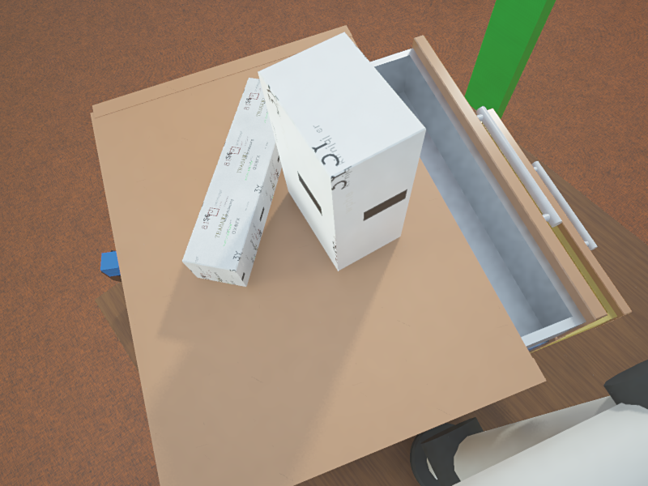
| point (186, 434) camera depth | 32.5 centimeters |
| closer one (the block at (110, 264), the box at (343, 146)) | the box |
| point (520, 228) observed depth | 41.2 centimeters |
| point (186, 434)–the box at (343, 146) distance | 23.8 centimeters |
| lens-to-point (563, 48) distance | 231.4 centimeters |
| point (153, 306) z-depth | 36.7 centimeters |
